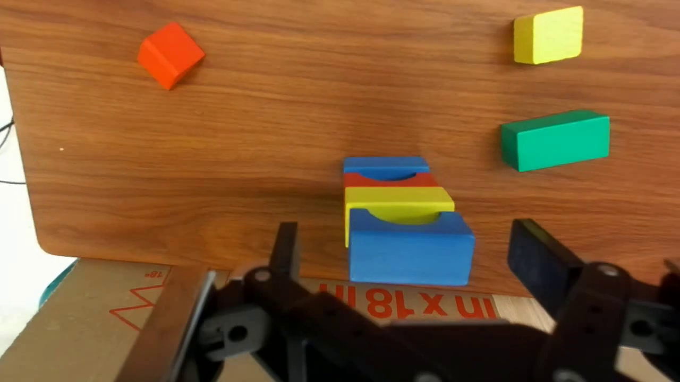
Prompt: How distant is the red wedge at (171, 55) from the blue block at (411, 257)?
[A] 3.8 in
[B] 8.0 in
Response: [B]

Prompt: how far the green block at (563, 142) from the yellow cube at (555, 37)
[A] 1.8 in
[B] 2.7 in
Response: [B]

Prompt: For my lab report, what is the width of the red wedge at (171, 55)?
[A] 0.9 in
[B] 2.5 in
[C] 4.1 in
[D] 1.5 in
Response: [D]

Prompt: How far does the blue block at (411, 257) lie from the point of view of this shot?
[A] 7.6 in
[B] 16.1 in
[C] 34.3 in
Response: [A]

